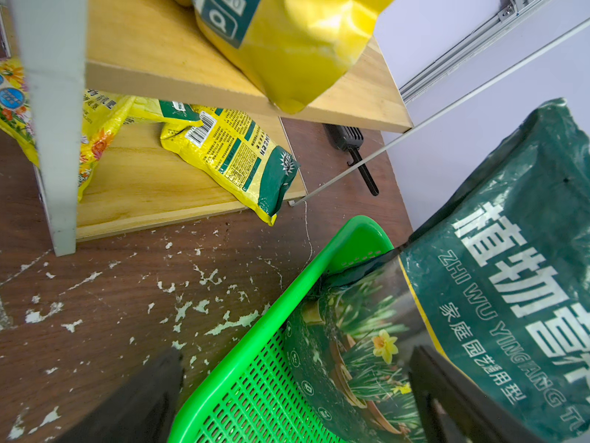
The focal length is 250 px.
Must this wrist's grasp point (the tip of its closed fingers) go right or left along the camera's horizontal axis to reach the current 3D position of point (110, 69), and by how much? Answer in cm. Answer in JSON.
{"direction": "left", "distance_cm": 5.5}

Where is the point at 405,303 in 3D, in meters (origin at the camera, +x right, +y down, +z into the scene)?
(0.083, 0.057, 0.188)

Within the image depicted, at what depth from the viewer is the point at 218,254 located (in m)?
0.299

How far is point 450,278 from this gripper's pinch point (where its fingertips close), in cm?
13.5

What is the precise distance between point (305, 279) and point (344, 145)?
0.380m

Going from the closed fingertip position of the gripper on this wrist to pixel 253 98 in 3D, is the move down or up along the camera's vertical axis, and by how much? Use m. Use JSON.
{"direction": "up", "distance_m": 0.103}

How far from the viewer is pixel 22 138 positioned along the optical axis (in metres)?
0.176

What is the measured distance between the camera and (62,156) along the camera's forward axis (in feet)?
0.308

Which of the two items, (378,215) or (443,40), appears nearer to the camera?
(378,215)

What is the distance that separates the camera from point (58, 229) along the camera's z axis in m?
0.155

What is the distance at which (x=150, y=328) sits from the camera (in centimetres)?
23.2

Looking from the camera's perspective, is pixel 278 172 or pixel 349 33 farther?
pixel 278 172

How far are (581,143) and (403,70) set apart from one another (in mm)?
689

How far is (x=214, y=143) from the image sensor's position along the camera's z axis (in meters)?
0.269

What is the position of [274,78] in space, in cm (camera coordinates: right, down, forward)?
(-0.8, -5.4, 9.9)

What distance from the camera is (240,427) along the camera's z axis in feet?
0.813

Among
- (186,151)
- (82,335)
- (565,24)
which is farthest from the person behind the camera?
(565,24)

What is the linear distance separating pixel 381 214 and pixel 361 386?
0.448 metres

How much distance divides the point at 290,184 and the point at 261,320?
17.8cm

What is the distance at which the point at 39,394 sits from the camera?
178 millimetres

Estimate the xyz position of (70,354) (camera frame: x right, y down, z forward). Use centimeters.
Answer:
(-17.5, 9.7, 19.3)

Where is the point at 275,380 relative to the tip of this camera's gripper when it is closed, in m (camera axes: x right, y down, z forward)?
(-0.022, 0.122, 0.191)

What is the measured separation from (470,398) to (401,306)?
5.12 inches

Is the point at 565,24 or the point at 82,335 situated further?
the point at 565,24

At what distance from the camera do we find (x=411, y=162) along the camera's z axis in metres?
0.753

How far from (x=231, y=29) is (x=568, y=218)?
0.193 meters

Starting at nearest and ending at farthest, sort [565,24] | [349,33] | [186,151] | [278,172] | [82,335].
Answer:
[349,33], [82,335], [186,151], [278,172], [565,24]
